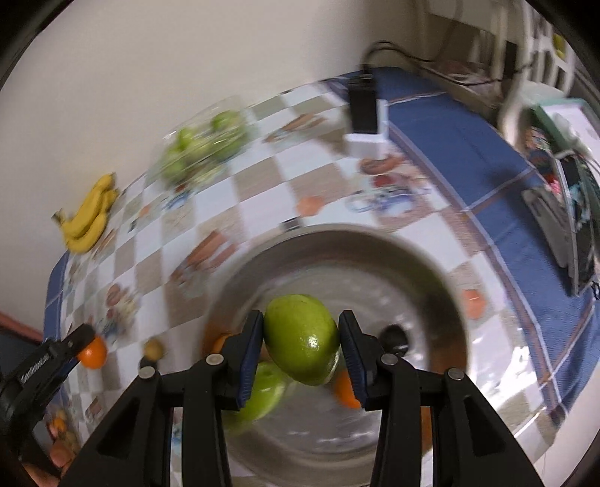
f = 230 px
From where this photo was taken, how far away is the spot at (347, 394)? 5.5 in
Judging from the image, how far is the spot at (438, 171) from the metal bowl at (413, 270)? 5.7 in
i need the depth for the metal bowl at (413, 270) 6.8 in
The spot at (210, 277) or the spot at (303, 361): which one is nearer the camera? the spot at (303, 361)
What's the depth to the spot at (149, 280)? 10.7 in
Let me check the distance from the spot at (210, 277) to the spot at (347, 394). 7.3 in
